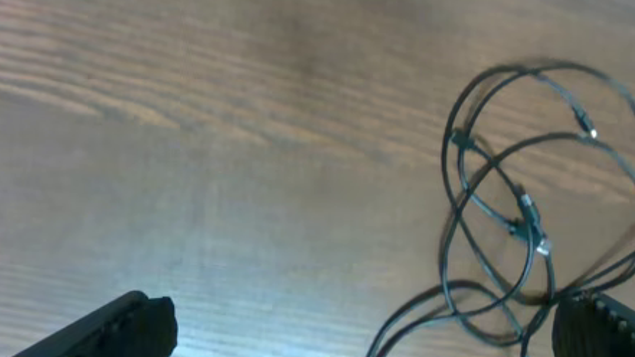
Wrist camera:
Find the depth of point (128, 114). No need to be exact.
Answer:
~395 mm
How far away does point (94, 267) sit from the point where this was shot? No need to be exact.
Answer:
~386 mm
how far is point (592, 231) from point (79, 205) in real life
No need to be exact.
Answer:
~461 mm
